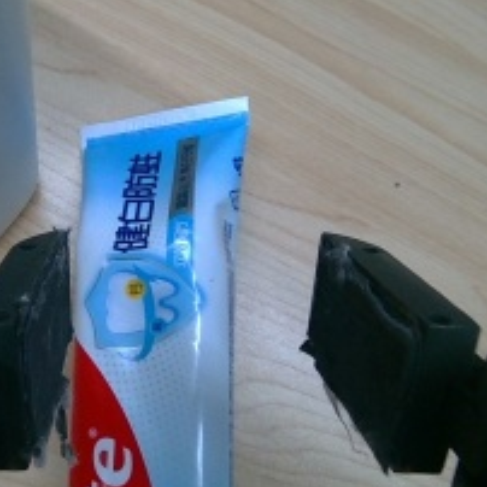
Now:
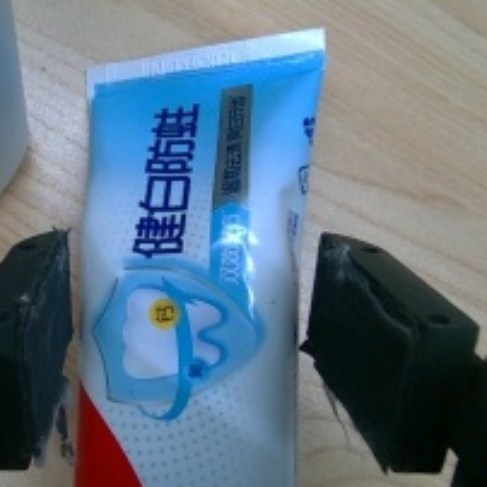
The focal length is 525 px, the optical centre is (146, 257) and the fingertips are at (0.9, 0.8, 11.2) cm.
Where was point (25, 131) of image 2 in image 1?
[35, 172]
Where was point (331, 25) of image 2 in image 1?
[262, 95]
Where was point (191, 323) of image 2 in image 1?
[154, 295]
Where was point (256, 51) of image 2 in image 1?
[201, 113]
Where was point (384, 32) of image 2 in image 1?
[303, 99]
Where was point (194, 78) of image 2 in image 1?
[157, 133]
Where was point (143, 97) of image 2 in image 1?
[121, 147]
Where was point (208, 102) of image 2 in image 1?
[168, 149]
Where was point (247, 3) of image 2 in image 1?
[198, 80]
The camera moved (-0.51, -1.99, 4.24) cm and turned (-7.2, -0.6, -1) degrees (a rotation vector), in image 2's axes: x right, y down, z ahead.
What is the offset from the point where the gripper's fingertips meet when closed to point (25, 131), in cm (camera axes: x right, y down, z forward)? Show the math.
Same point in image 1: (35, 172)
Lens distortion: small
Corrected for the turn = (35, 172) rotated by (7.2, 0.6, 1) degrees = (40, 101)
Disparity in y = 101 − 131 = -30 px
Pixels from centre = 101 − 257 = -156 px
Depth = (focal length × move down − pixels from centre × move ahead) ÷ disparity = (525 × (-1.99) − (-156) × 4.24) ÷ (-30) = (-1044.75 − (-661.44)) ÷ (-30) = -383.31 ÷ (-30) = 12.8 cm
Right of the camera = (x − centre x) × depth ÷ focal length = (25 − 146) × 12.8 ÷ 525 = -3.0 cm
Down from the camera = (y − centre y) × depth ÷ focal length = (131 − 257) × 12.8 ÷ 525 = -3.1 cm
Offset = (right, down, depth) − fingertips = (-3.0, -3.1, 12.8) − (0.9, 0.8, 11.2) = (-3.9, -3.9, 1.6) cm
Would the fingertips close on that exact spot? no
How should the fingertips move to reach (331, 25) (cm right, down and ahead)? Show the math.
Same point in image 1: (262, 95)
Lens distortion: small
Corrected for the turn = (262, 95) rotated by (7.2, 0.6, 1) degrees = (277, 21)
Disparity in x = 277 − 331 = -54 px
Pixels from centre = 277 − 146 = 131 px
Depth = (focal length × move right − pixels from centre × move ahead) ÷ disparity = (525 × (-0.51) − 131 × 4.24) ÷ (-54) = (-267.75 − 555.44) ÷ (-54) = -823.19 ÷ (-54) = 15.2 cm
Right of the camera = (x − centre x) × depth ÷ focal length = (331 − 146) × 15.2 ÷ 525 = 5.4 cm
Down from the camera = (y − centre y) × depth ÷ focal length = (25 − 257) × 15.2 ÷ 525 = -6.7 cm
Offset = (right, down, depth) − fingertips = (5.4, -6.7, 15.2) − (0.9, 0.8, 11.2) = (4.5, -7.5, 4.0) cm
Would the fingertips close on that exact spot? no
